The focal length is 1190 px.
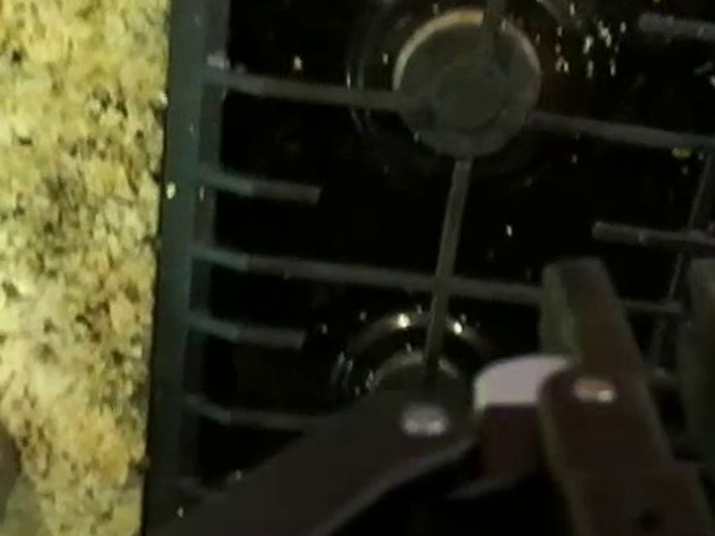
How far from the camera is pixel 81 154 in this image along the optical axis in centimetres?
67.9

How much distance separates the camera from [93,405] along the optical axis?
758mm

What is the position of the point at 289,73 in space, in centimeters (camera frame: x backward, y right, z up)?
(-64.8, -3.6, 10.6)

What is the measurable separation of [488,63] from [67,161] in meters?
0.243

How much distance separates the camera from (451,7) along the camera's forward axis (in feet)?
2.067

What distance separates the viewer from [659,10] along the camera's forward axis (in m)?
0.623

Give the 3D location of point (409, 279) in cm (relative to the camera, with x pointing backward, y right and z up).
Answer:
(-68.3, 3.0, -0.6)

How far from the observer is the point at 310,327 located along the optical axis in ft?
2.327

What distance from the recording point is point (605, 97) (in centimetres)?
64.4

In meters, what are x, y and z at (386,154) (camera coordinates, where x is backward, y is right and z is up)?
(-0.660, 0.017, 0.063)

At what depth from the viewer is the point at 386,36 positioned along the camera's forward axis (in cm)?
63.8

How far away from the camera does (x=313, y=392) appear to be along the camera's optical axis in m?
0.736

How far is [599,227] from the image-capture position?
0.666 metres
